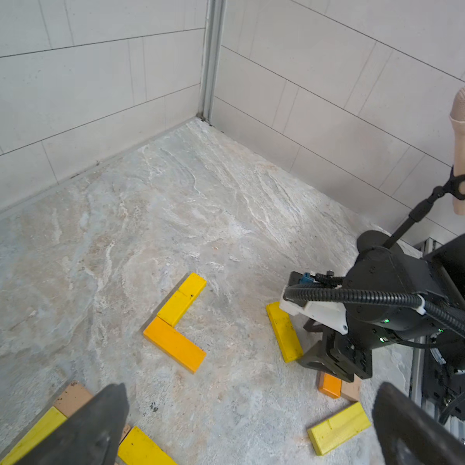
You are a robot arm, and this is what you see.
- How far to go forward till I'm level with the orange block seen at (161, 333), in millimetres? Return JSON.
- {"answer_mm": 208}
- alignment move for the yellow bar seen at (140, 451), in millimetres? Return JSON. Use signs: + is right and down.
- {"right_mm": -120, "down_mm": 232}
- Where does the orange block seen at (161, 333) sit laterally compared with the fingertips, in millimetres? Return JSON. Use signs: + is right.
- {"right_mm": -123}
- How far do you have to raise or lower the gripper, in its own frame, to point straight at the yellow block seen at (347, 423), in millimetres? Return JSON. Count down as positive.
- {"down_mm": 281}
